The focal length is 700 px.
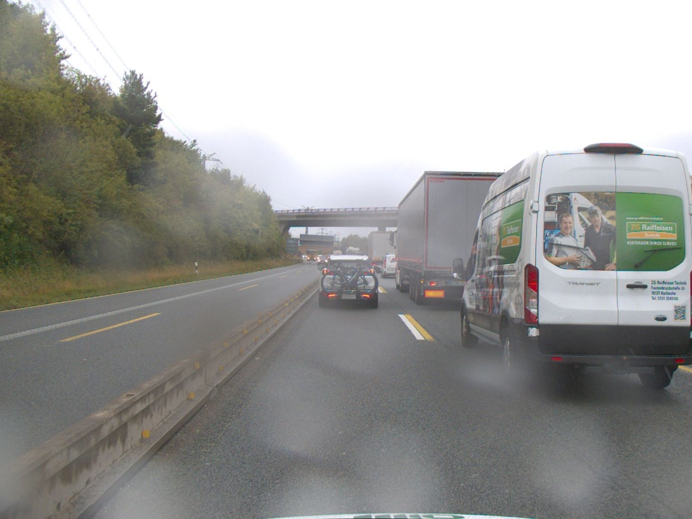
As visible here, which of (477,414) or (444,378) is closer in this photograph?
(477,414)

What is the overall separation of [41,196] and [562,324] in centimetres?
2565

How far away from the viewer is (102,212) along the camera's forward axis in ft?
125

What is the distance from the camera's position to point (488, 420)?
262 inches

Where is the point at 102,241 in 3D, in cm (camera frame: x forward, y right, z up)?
(3456, -1187, 81)

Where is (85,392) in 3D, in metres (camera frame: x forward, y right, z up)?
(7.82, -2.86, -1.39)

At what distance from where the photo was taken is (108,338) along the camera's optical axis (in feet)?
42.2

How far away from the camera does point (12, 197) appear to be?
2608 centimetres

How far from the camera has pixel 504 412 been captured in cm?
730

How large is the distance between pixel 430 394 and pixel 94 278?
2552cm

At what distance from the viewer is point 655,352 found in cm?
689

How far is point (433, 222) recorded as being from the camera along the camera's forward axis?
2053 centimetres

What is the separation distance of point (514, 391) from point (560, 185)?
7.24 feet

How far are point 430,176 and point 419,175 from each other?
1.17ft

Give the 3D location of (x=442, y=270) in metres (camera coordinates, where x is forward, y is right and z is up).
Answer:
(20.63, 2.86, -0.32)

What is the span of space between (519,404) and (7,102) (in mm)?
30409

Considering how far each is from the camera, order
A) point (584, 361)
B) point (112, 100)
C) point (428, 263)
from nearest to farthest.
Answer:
point (584, 361) → point (428, 263) → point (112, 100)

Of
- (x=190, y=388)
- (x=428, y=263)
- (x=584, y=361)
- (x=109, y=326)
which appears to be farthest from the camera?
(x=428, y=263)

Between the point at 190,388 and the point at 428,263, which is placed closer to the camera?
the point at 190,388

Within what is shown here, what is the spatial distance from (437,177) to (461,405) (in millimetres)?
13764

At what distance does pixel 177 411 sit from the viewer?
262 inches

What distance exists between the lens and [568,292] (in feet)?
24.4

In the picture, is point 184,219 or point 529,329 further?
point 184,219
